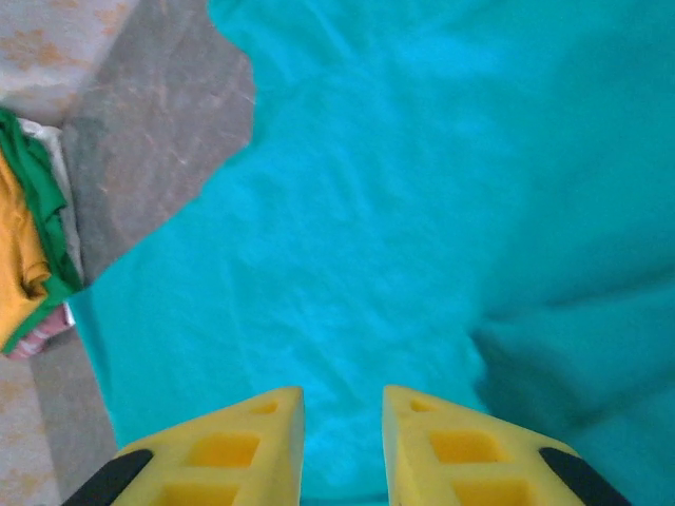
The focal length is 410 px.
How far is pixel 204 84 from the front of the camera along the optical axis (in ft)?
0.957

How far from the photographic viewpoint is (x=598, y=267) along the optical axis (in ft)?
0.502

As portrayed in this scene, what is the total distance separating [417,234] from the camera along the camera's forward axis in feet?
0.652

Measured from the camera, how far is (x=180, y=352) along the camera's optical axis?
0.338m

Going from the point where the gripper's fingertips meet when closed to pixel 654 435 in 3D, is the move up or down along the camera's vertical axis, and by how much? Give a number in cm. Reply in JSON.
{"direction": "down", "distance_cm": 3.1}

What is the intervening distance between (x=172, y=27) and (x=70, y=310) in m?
0.305

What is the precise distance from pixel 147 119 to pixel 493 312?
1.027 ft

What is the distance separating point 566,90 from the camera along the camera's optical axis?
0.154m

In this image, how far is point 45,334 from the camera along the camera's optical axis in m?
0.483

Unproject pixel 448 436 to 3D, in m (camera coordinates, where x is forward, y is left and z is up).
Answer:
(0.070, -0.018, -0.032)

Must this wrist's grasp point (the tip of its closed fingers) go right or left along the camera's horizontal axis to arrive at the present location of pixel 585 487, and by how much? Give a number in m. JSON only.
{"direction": "right", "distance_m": 0.032}

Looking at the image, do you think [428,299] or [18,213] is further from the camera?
[18,213]

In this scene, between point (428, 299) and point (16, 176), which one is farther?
point (16, 176)

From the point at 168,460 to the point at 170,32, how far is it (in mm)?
335

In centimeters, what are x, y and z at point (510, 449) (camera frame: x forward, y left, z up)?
(6.3, -2.6, -3.1)

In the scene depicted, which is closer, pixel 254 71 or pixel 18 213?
pixel 254 71

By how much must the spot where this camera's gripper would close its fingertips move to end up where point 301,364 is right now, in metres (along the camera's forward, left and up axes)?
(0.161, 0.025, -0.035)

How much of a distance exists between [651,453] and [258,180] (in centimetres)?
22.9

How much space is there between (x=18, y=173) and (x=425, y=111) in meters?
0.459

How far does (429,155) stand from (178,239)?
216 millimetres

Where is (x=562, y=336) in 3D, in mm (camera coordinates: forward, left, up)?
(162, -88, -35)

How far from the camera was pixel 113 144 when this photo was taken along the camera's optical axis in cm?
38.5

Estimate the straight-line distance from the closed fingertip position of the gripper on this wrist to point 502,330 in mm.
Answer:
109

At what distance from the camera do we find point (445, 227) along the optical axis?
18.9 centimetres

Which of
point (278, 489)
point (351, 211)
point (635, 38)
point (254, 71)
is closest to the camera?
point (278, 489)

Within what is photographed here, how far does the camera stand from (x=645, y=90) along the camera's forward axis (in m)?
0.140

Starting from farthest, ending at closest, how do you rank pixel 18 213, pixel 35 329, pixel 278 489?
pixel 35 329 > pixel 18 213 > pixel 278 489
